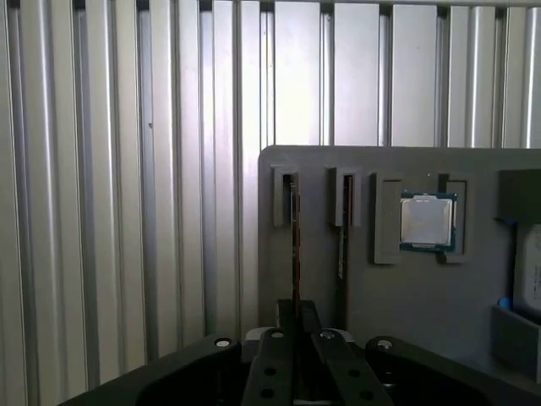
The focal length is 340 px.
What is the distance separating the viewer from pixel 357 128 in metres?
0.221

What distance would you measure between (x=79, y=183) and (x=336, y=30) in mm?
195

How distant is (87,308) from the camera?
8.71 inches

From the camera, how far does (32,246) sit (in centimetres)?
21.8

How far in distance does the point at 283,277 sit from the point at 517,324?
14.7 cm

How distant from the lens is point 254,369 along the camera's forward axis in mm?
90

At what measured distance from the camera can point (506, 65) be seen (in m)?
0.224

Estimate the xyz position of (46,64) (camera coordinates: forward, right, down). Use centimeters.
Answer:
(21.1, -14.4, -9.1)

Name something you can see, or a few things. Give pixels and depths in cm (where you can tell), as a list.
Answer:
- square silver processor chip (427,222): 21.0 cm
- thin dark ram stick (295,238)
- flat grey parts holder (406,314): 22.3 cm

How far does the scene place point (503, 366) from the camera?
229 millimetres

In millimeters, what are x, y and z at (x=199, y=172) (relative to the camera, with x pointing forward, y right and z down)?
(219, -47, -23)

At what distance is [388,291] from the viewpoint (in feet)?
0.725

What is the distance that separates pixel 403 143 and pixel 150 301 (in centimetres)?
20.0

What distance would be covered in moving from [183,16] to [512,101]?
227 millimetres

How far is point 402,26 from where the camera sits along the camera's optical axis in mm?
219
